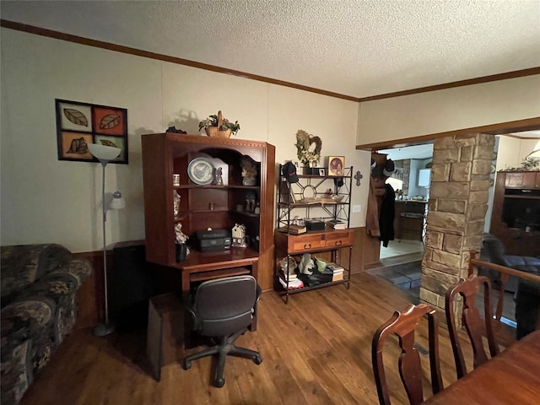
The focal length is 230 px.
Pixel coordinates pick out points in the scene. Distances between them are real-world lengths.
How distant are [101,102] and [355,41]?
2.33 metres

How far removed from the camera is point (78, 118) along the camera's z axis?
2070mm

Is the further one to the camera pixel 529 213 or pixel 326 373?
pixel 529 213

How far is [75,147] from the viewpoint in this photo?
208 centimetres

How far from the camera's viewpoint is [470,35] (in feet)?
5.57

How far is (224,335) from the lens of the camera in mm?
1712

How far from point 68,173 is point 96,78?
90cm

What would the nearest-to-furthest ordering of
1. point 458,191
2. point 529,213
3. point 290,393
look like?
point 290,393 < point 458,191 < point 529,213

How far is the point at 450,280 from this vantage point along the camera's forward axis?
7.86 ft

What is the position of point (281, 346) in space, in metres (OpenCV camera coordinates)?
(0.10, 1.29, 2.04)

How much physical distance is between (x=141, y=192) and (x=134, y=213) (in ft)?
0.72

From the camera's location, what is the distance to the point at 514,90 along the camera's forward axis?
199 cm

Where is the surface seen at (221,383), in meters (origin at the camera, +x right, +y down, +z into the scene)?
(-0.35, 1.29, 1.62)

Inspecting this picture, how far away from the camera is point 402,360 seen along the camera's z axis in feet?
3.00

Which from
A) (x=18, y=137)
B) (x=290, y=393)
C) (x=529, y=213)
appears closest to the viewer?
(x=290, y=393)

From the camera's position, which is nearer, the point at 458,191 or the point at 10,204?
the point at 10,204

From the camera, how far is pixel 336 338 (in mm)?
2154

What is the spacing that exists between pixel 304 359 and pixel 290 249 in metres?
1.09

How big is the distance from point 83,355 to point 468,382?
2.58 m

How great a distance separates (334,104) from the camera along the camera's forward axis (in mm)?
3201

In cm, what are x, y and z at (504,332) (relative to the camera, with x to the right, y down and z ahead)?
(223, 124, 217)

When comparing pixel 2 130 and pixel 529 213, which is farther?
pixel 529 213

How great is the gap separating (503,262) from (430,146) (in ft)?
13.9
